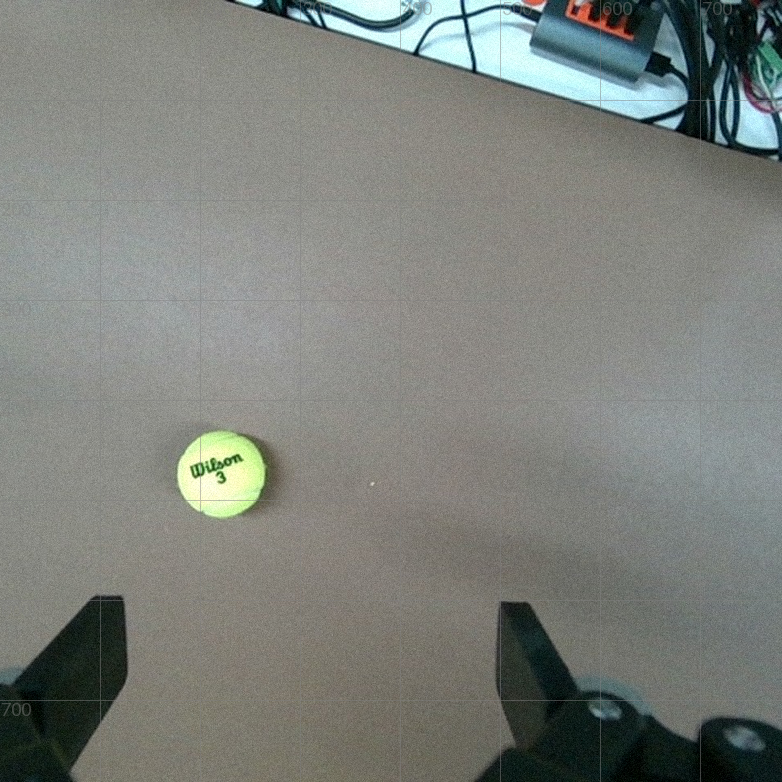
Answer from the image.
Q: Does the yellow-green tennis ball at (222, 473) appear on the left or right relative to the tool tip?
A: left
